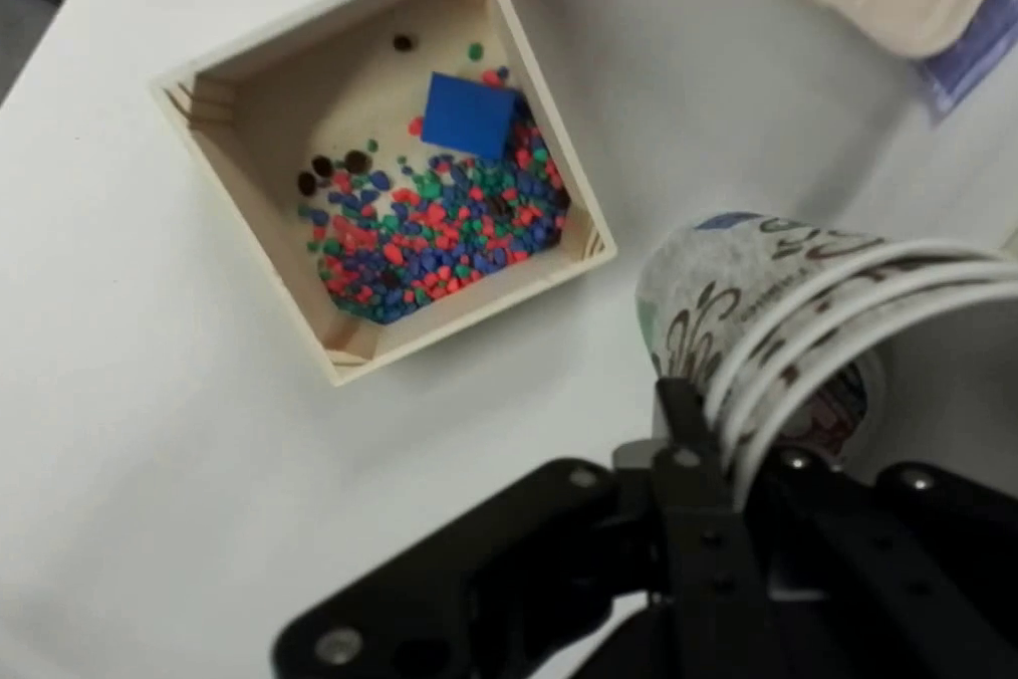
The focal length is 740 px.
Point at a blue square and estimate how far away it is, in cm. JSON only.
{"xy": [468, 116], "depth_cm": 32.1}
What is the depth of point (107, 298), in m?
0.345
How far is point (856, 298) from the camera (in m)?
0.136
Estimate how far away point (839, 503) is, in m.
0.110
